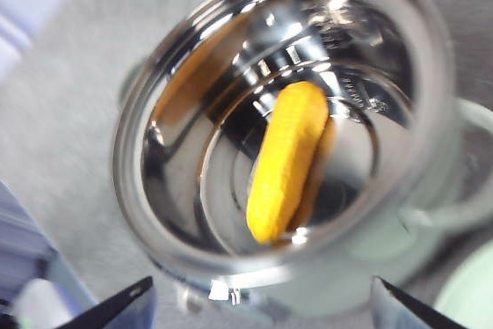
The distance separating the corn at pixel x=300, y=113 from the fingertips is 19.7 centimetres.
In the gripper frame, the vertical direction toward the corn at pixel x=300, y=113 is up.
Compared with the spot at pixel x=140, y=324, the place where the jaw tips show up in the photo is higher.
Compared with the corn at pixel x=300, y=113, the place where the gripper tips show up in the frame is lower.
